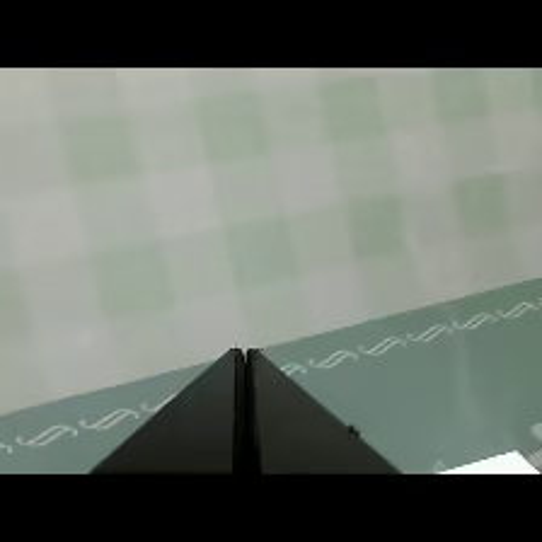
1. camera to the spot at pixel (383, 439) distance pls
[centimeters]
The spot at pixel (383, 439) lies at roughly 37.5 cm from the camera.
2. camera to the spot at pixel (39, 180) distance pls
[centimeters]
The spot at pixel (39, 180) lies at roughly 31.1 cm from the camera.
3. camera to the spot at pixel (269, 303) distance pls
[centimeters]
The spot at pixel (269, 303) lies at roughly 35.1 cm from the camera.
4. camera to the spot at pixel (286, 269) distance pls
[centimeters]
The spot at pixel (286, 269) lies at roughly 35.2 cm from the camera.
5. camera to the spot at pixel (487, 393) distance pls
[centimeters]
The spot at pixel (487, 393) lies at roughly 39.5 cm from the camera.
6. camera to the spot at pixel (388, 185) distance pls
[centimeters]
The spot at pixel (388, 185) lies at roughly 36.7 cm from the camera.
